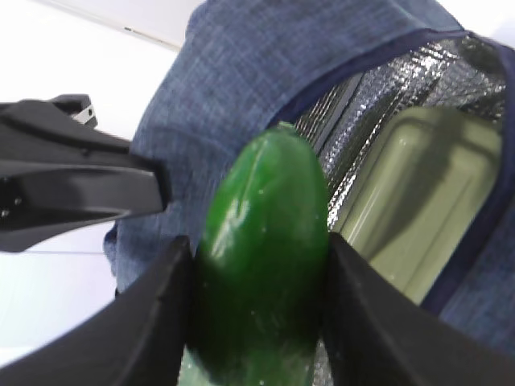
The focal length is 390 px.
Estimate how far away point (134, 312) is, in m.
0.077
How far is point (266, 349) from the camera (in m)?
0.096
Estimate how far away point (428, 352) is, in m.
0.064
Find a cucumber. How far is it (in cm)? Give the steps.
Position in the image: (261, 240)
Edge pixels: (199, 249), (325, 261)
Span in the image = sqrt((325 - 199)^2 + (261 - 249)^2) = 127 px
Actual span ≈ 3.3 cm
Distance from the camera = focal length * actual span / span in the image = 390 * 3.3 / 127 = 10.1 cm
